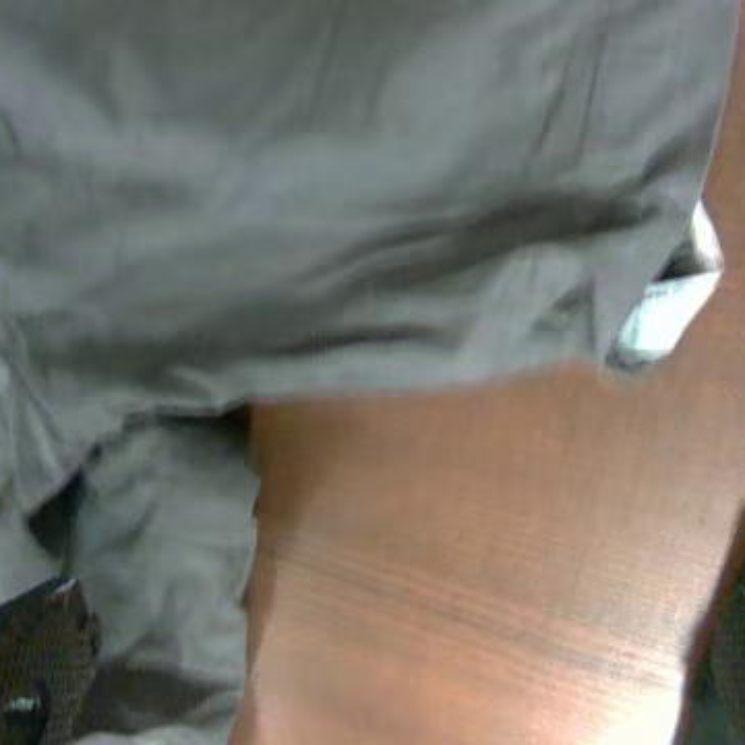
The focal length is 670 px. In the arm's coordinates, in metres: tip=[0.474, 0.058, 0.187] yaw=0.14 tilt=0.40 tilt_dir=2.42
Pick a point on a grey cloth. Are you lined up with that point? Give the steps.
Grey cloth: at (135, 207)
Where the gripper would land: (529, 396)
Offset right in the picture: about -0.182 m
Offset up in the picture: about 0.081 m
Picture right, in the arm's axes = (cos(yaw), sin(yaw)) = (cos(0.14), sin(0.14)) = (0.990, 0.140)
Picture up, in the arm's axes = (-sin(yaw), cos(yaw)) = (-0.140, 0.990)
Move = offset right * picture right + offset up * picture up = -0.182 * (0.990, 0.140) + 0.081 * (-0.140, 0.990) = (-0.192, 0.055) m
Target = tip + move = (0.474, 0.058) + (-0.192, 0.055) = (0.282, 0.113) m
Distance to move = sqrt((-0.192)^2 + 0.055^2) = 0.200 m
Lined up (within 0.02 m)? 0.200 >= 0.02, so no
